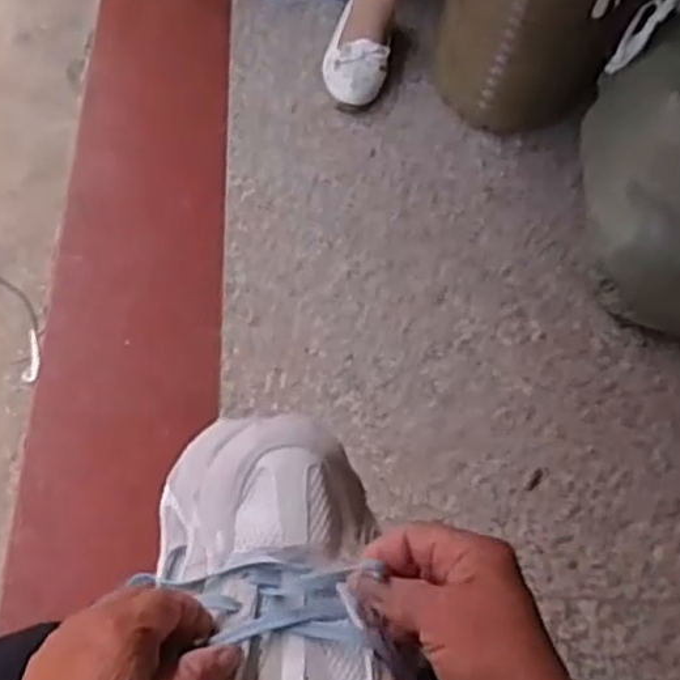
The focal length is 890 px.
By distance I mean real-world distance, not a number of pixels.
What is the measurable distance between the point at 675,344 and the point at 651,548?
0.266 m

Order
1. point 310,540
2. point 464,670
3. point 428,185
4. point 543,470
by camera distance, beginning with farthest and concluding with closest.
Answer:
point 428,185 > point 543,470 > point 310,540 > point 464,670

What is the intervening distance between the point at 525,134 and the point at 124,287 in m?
0.607

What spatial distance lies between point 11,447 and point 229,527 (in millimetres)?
587

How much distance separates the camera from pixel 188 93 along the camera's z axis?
1266 mm

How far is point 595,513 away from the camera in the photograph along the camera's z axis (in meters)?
0.989

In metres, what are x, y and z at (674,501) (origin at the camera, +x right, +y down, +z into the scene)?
(0.347, 0.171, 1.001)

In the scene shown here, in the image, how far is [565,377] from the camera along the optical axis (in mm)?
1079

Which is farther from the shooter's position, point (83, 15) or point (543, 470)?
point (83, 15)

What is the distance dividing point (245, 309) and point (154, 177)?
0.816 feet

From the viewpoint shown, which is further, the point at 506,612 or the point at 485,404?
the point at 485,404

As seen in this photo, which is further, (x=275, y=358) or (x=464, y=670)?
(x=275, y=358)

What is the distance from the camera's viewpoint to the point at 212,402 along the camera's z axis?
1.001 metres

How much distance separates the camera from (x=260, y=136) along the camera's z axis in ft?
4.053

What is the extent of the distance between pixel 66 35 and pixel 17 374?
60.2 centimetres

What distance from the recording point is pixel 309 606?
432 mm

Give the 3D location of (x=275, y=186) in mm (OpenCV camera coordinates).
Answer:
(-90, -207, 1192)

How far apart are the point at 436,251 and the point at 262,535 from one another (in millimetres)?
763

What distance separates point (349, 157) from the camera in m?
1.236

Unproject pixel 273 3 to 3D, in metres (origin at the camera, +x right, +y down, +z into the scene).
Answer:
(-0.106, -0.528, 1.384)

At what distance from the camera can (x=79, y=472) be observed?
3.073 ft

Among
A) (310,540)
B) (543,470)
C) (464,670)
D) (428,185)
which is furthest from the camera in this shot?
(428,185)

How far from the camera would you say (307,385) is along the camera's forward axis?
102.0 centimetres
